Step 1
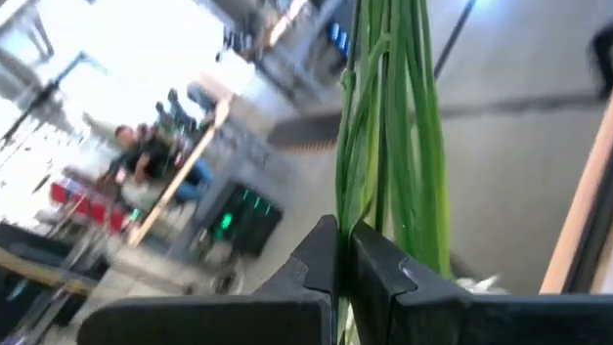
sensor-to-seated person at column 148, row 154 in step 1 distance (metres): 2.68
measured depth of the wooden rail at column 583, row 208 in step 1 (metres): 0.41
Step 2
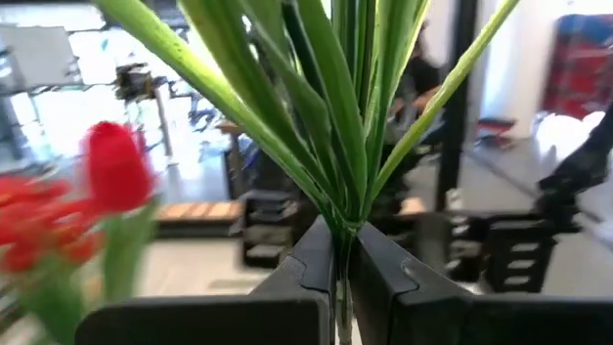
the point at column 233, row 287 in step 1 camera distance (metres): 2.55
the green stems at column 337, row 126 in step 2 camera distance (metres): 0.08
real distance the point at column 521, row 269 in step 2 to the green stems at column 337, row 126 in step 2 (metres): 0.78
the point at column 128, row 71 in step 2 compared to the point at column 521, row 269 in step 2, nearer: point at column 521, row 269 in step 2
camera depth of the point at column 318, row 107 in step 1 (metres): 3.53
